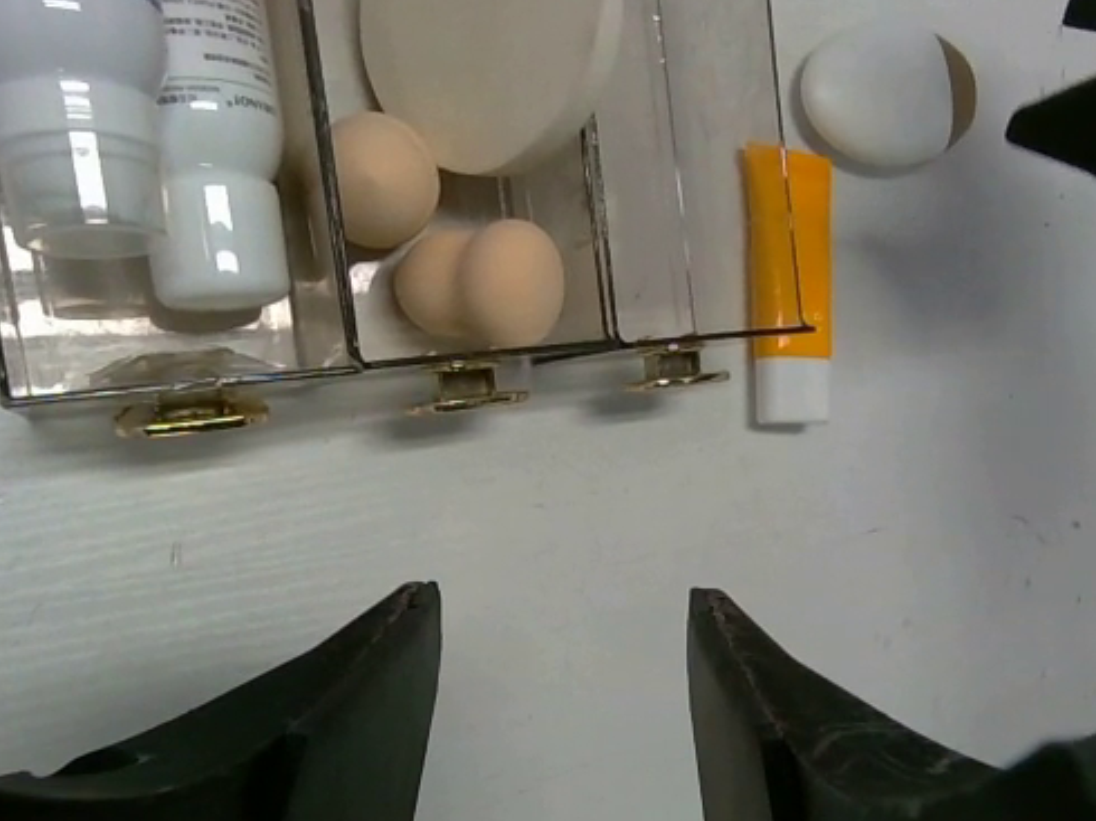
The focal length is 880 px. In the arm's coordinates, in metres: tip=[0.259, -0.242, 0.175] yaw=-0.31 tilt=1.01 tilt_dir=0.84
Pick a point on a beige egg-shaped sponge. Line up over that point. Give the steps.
Beige egg-shaped sponge: pixel (388, 173)
Where the gripper would land: (308, 557)
Gap right in the image ≈ 0.005 m
Gap up in the image ≈ 0.108 m
Image right, in the arm's axes = (cos(yaw), sin(yaw)) = (cos(-0.31), sin(-0.31)) = (0.952, -0.305)
Image up, in the arm's axes = (-sin(yaw), cos(yaw)) = (0.305, 0.952)
Move = gap right * image right + gap up * image up = 0.005 * (0.952, -0.305) + 0.108 * (0.305, 0.952) = (0.038, 0.101) m
Target = tip + move = (0.259, -0.242) + (0.038, 0.101) = (0.297, -0.141) m
Length of the move = sqrt(0.038^2 + 0.101^2) = 0.108 m
Lined up already (within 0.02 m)? 0.108 >= 0.02, so no
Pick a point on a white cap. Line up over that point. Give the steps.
White cap: pixel (218, 262)
Where the gripper would land: (308, 557)
Gap right in the image ≈ -0.036 m
Gap up in the image ≈ 0.080 m
Image right, in the arm's axes = (cos(yaw), sin(yaw)) = (cos(-0.31), sin(-0.31)) = (0.952, -0.305)
Image up, in the arm's axes = (-sin(yaw), cos(yaw)) = (0.305, 0.952)
Move = gap right * image right + gap up * image up = -0.036 * (0.952, -0.305) + 0.080 * (0.305, 0.952) = (-0.010, 0.087) m
Target = tip + move = (0.259, -0.242) + (-0.010, 0.087) = (0.249, -0.155) m
Length of the move = sqrt((-0.010)^2 + 0.087^2) = 0.088 m
Lined up already (within 0.02 m)? 0.088 >= 0.02, so no
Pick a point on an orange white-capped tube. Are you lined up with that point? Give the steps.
Orange white-capped tube: pixel (790, 184)
Where the gripper would land: (308, 557)
Gap right in the image ≈ 0.192 m
Gap up in the image ≈ 0.153 m
Image right, in the arm's axes = (cos(yaw), sin(yaw)) = (cos(-0.31), sin(-0.31)) = (0.952, -0.305)
Image up, in the arm's axes = (-sin(yaw), cos(yaw)) = (0.305, 0.952)
Move = gap right * image right + gap up * image up = 0.192 * (0.952, -0.305) + 0.153 * (0.305, 0.952) = (0.229, 0.087) m
Target = tip + move = (0.259, -0.242) + (0.229, 0.087) = (0.488, -0.155) m
Length of the move = sqrt(0.229^2 + 0.087^2) = 0.245 m
Lined up (within 0.02 m)? 0.245 >= 0.02, so no
